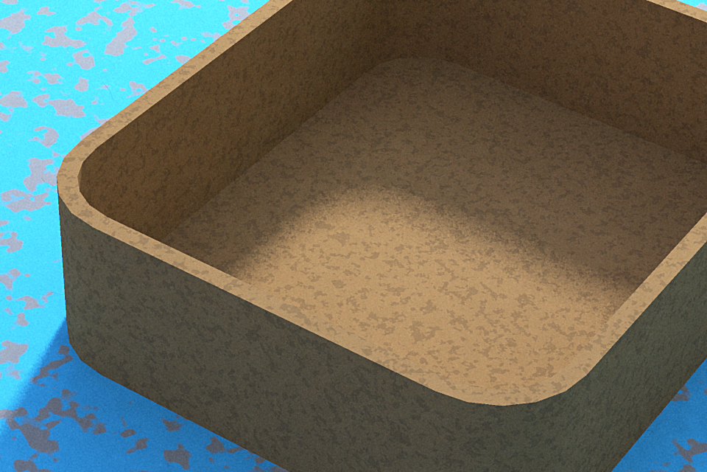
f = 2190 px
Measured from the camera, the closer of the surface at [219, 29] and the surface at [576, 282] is the surface at [576, 282].
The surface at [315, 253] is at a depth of 85 cm.
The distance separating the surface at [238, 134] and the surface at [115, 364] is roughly 13 cm.
